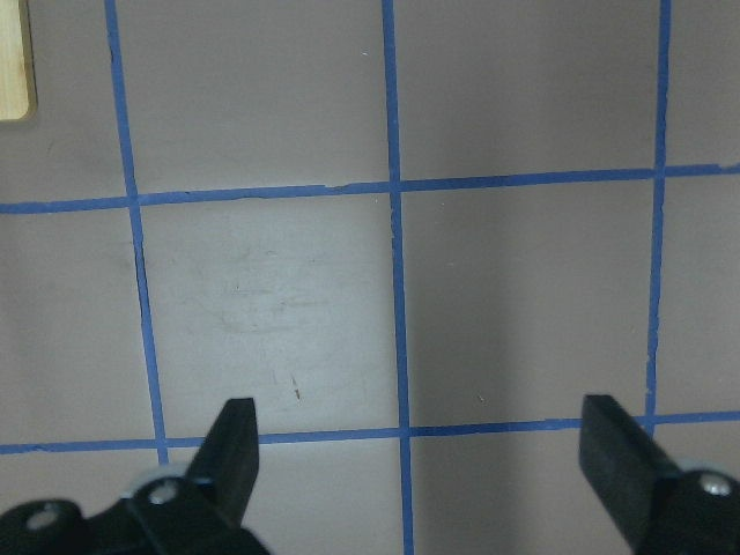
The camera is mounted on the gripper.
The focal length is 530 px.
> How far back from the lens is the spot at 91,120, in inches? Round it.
Approximately 19 inches.
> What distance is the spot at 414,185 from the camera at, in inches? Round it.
The spot at 414,185 sits about 19 inches away.
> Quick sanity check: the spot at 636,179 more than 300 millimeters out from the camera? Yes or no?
Yes.
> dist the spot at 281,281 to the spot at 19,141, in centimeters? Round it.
Just about 27 centimeters.
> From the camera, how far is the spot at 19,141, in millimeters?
Its depth is about 482 millimeters.
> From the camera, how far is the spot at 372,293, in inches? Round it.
20 inches.
